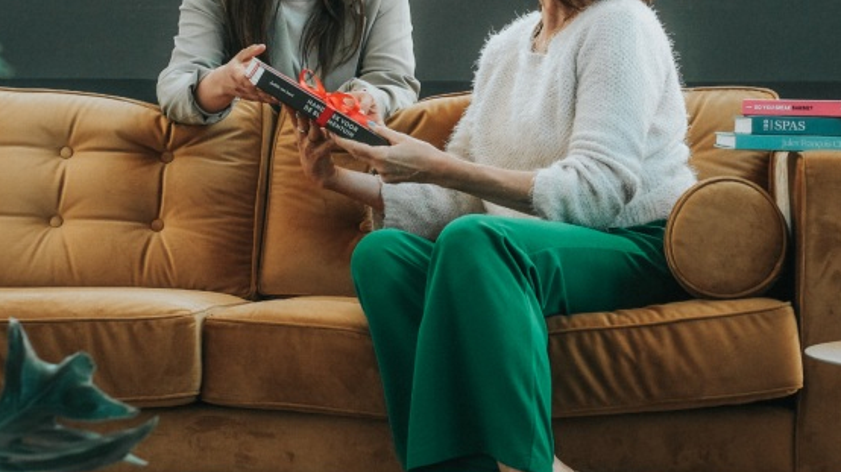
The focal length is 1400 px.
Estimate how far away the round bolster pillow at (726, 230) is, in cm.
207.2
